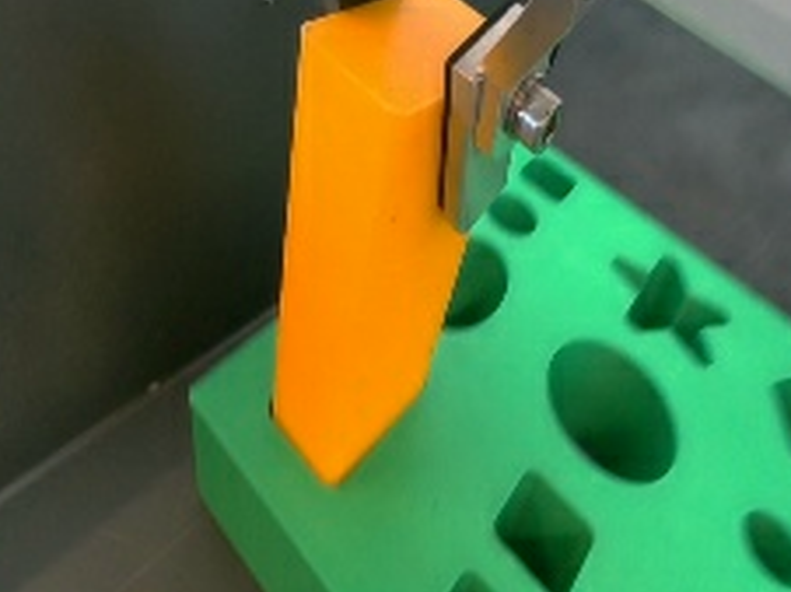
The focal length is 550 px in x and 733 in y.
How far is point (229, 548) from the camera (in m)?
0.210
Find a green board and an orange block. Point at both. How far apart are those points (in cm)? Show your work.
Green board: at (540, 488), depth ≈ 19.2 cm
Orange block: at (372, 257), depth ≈ 12.8 cm
Gap in the image plane ≈ 8.4 cm
Depth gap = 19.2 - 12.8 = 6.4 cm
Distance = √(gap in the image plane² + depth gap²) = √(8.4² + 6.4²) = 10.6 cm
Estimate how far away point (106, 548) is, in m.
0.202
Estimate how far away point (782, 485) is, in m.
0.204
